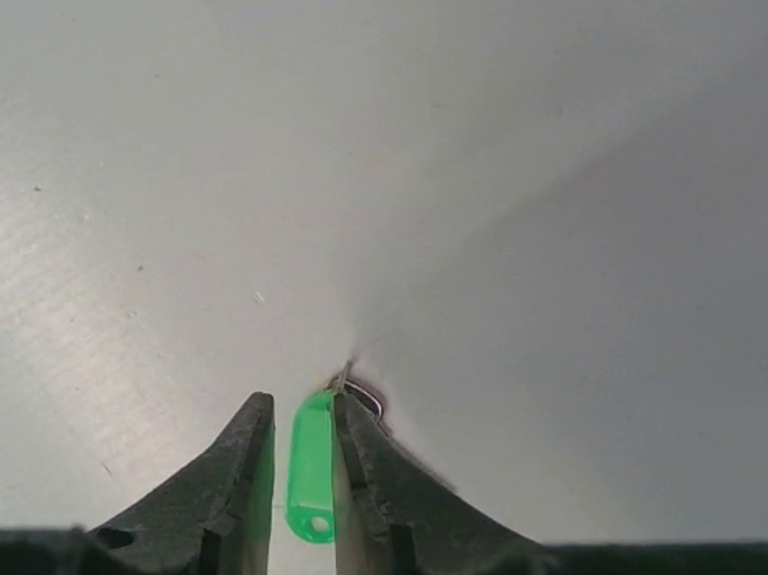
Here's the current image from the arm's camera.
### how far from the green key located at 310,477 are the gripper tips right now
A rough figure will do.
6 cm

